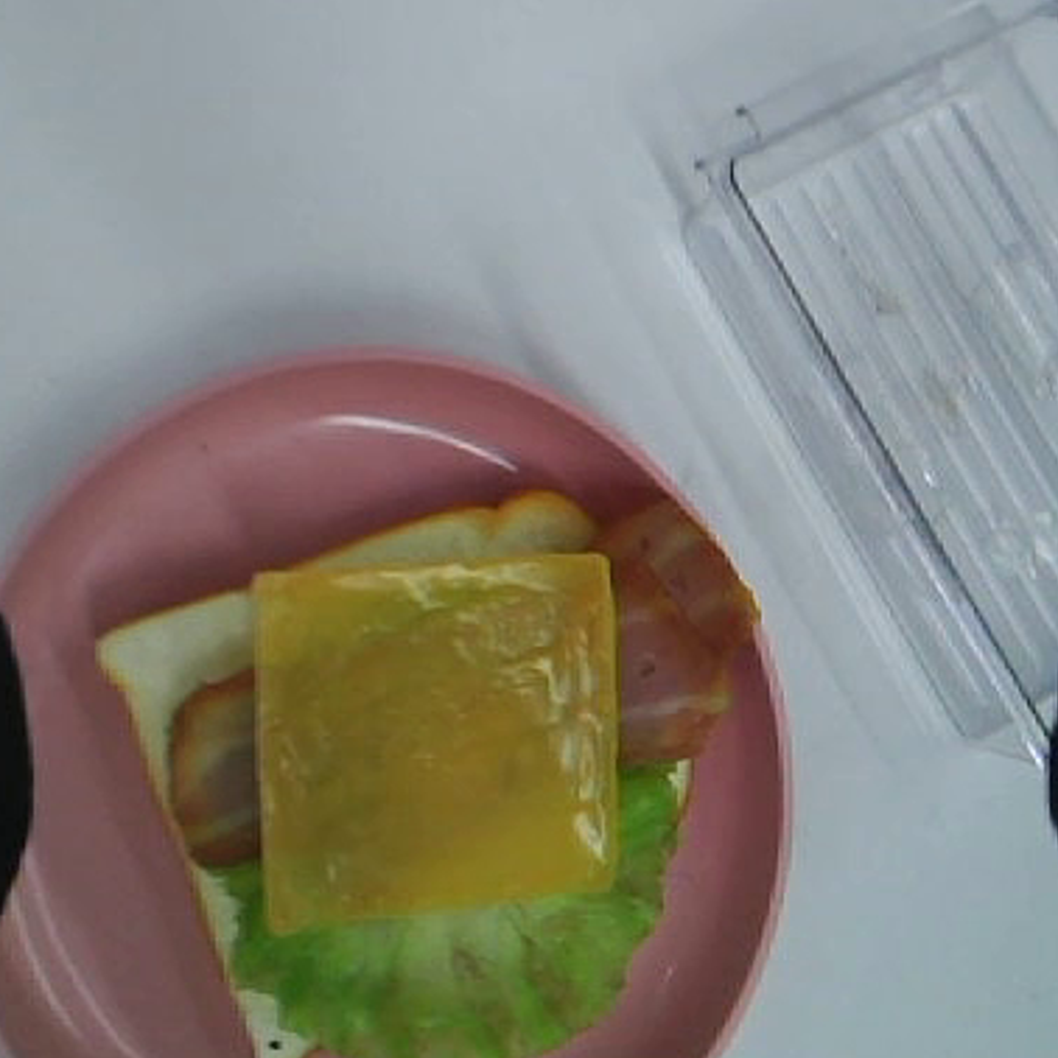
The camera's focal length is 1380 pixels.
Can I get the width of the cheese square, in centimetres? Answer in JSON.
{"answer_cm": 8.6}
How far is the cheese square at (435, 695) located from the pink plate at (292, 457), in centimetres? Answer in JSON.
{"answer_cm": 7.4}
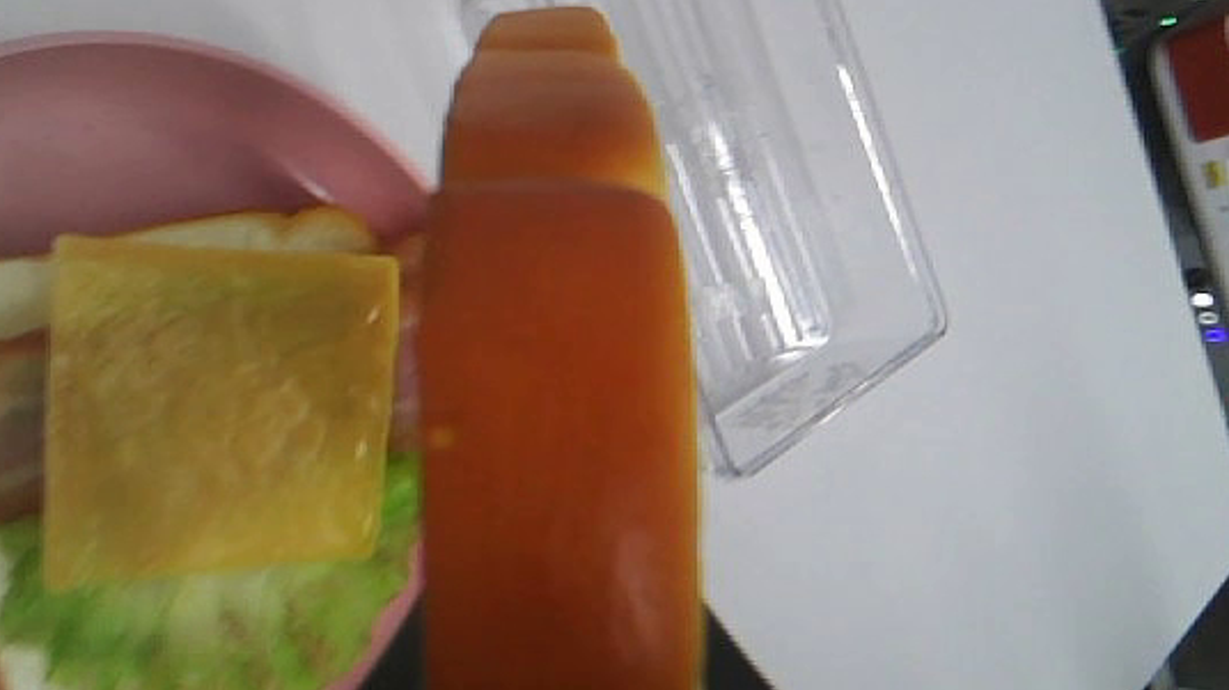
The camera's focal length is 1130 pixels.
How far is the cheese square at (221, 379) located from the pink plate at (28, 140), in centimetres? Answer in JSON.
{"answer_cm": 7.8}
